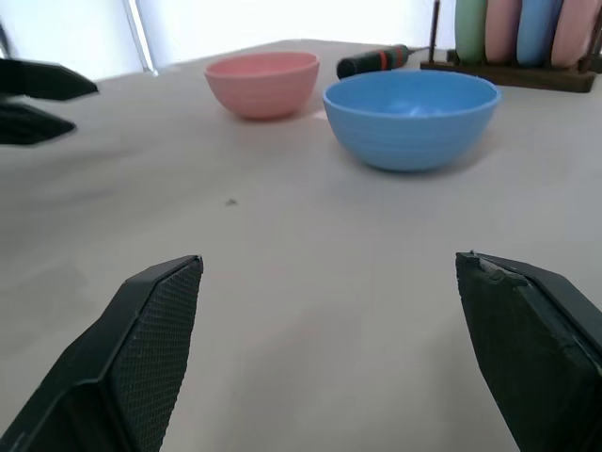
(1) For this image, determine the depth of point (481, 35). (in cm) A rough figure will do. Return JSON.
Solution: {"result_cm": 48}
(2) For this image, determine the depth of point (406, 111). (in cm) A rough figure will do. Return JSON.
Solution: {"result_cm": 34}
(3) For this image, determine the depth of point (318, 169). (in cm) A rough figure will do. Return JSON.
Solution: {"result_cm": 30}
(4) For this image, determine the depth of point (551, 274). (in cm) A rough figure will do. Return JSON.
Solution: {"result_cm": 8}
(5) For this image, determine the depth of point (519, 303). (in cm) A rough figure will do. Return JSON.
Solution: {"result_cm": 7}
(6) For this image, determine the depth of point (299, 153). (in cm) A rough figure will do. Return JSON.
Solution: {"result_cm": 33}
